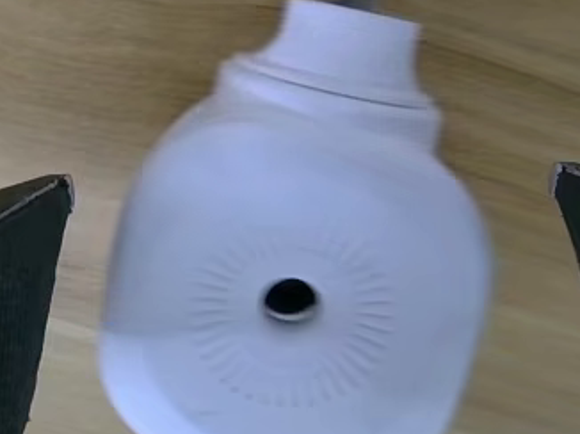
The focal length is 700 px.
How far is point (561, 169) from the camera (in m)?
0.10
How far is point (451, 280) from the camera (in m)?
0.09
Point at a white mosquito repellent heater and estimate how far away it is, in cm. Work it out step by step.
Pixel: (301, 292)
Endpoints: (152, 154), (485, 232)
Size in the image = sqrt((485 - 152)**2 + (232 - 154)**2) = 342 px
Actual size ~ 4.8 cm
Distance = focal length * actual size / size in the image = 700 * 4.8 / 342 = 9.8 cm
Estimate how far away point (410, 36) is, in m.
0.10
